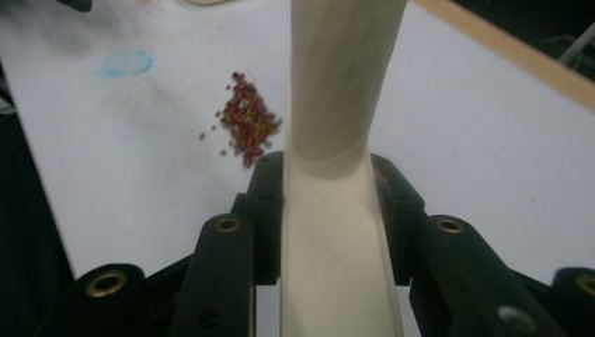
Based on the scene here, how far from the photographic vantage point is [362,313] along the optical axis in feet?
0.217

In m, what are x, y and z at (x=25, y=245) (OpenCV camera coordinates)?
(-0.204, 0.058, 0.228)

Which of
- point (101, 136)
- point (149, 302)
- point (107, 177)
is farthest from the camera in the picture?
point (101, 136)

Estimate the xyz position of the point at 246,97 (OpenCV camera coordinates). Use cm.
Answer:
(-5.1, -7.1, 30.8)

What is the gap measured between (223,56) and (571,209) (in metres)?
0.372

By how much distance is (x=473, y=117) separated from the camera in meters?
0.323

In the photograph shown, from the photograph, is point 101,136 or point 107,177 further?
point 101,136

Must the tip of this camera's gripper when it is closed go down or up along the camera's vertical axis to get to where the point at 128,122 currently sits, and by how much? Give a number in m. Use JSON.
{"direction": "up", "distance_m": 0.048}

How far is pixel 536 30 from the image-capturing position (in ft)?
4.688

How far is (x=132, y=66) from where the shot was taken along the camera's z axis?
1.054ft

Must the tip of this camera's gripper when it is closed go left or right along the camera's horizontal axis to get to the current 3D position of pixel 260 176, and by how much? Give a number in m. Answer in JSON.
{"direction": "left", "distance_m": 0.020}

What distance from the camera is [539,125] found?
32.5cm

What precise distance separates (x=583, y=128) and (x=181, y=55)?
0.446 meters

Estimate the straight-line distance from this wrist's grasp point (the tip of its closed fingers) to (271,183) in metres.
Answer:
0.030

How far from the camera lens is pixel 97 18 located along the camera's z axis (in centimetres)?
36.3

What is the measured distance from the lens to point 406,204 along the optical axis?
0.256 feet

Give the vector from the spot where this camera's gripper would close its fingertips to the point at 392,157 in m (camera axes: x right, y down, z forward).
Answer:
(0.079, -0.016, 0.170)

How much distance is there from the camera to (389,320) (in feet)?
0.214

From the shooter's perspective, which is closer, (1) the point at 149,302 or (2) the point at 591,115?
(1) the point at 149,302

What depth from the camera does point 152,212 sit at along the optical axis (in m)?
0.232

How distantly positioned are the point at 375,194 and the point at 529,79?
1.314 feet

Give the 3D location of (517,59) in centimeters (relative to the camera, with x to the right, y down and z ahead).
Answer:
(29.8, -14.7, 41.0)

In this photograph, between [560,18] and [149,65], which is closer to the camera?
[149,65]

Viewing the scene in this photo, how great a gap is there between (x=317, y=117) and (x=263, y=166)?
2.5 centimetres

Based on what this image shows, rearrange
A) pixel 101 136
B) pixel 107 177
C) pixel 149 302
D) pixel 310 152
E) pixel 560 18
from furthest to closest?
1. pixel 560 18
2. pixel 101 136
3. pixel 107 177
4. pixel 310 152
5. pixel 149 302

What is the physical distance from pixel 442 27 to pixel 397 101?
0.179 m

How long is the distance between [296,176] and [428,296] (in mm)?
47
